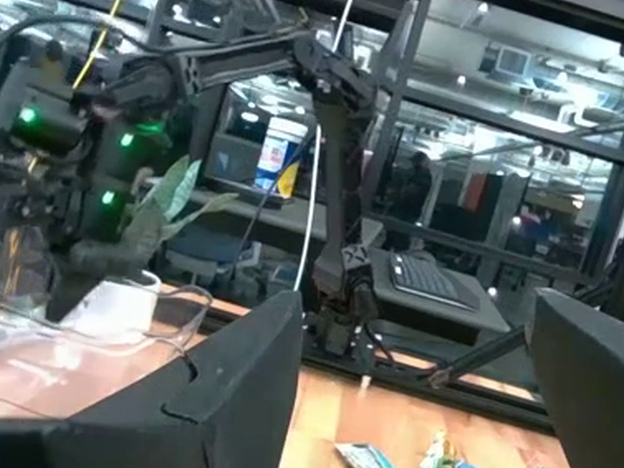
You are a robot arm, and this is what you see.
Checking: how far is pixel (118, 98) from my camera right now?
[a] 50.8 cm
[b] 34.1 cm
a
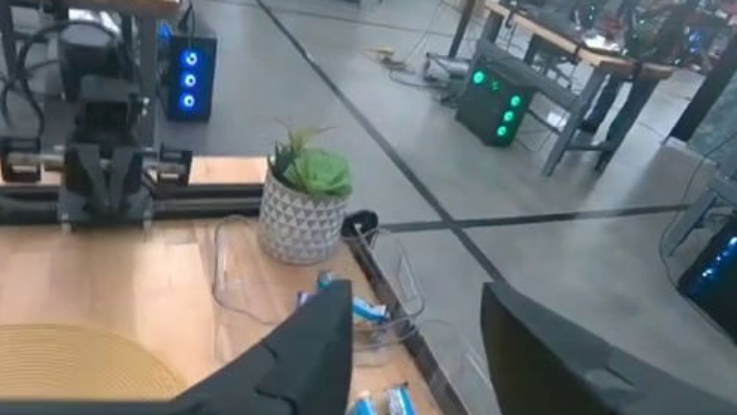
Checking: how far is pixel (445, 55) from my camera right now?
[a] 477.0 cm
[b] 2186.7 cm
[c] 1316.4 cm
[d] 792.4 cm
a
